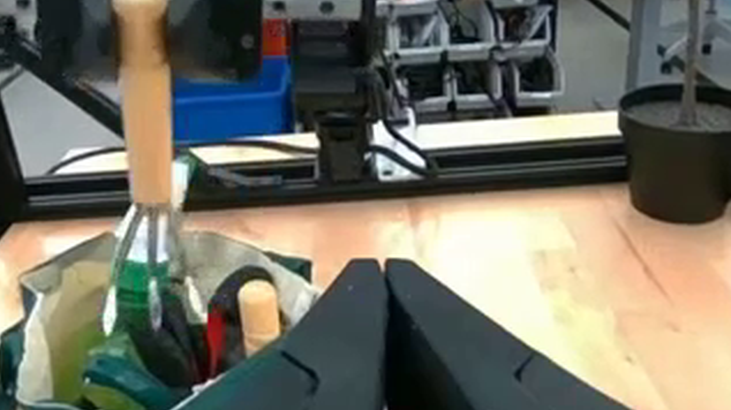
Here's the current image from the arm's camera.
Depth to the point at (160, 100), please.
24.8 cm

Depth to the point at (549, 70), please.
246.6 cm

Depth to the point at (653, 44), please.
268.9 cm

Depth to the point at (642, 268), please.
64.2 cm

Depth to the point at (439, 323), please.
8.3 cm

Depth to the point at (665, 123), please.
68.9 cm

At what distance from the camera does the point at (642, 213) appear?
72.0 cm

